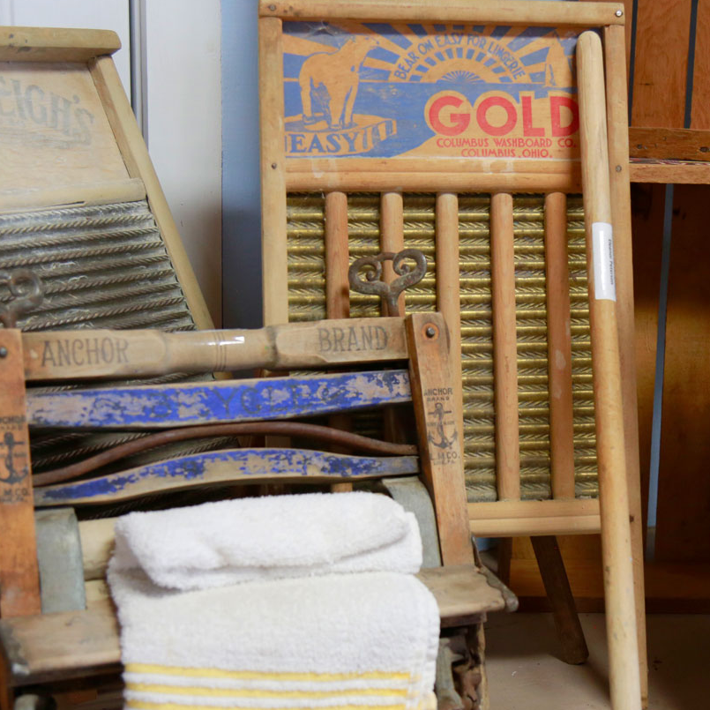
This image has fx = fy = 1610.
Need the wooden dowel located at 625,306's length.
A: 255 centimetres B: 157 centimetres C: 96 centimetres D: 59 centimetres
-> D: 59 centimetres
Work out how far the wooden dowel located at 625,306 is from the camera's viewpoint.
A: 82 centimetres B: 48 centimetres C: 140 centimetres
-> C: 140 centimetres
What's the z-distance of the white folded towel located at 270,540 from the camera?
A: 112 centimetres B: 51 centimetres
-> A: 112 centimetres
